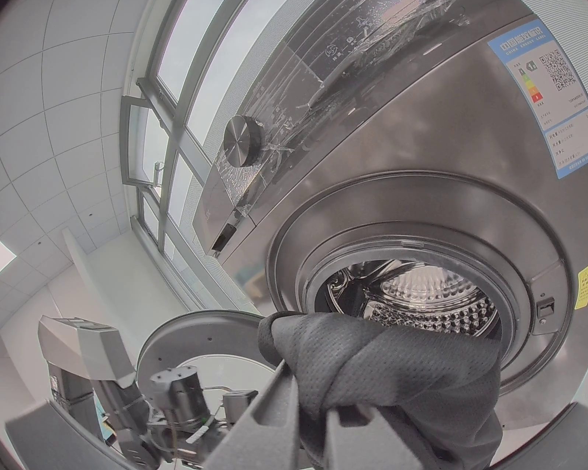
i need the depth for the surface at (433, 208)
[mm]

about 141 millimetres

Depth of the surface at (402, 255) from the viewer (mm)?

about 173 millimetres

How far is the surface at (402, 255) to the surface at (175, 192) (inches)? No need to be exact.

about 100 inches

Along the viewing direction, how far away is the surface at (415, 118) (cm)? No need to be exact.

about 11 centimetres

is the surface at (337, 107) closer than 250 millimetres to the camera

yep

